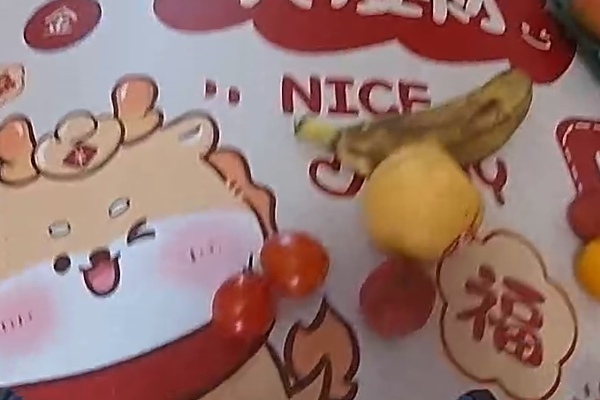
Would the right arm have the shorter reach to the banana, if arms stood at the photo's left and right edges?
Yes

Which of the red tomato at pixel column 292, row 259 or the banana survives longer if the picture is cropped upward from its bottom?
The banana

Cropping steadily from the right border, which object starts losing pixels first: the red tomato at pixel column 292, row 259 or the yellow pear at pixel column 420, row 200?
The yellow pear

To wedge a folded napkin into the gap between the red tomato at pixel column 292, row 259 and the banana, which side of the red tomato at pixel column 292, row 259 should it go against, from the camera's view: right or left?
Right

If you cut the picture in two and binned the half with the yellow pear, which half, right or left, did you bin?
Right

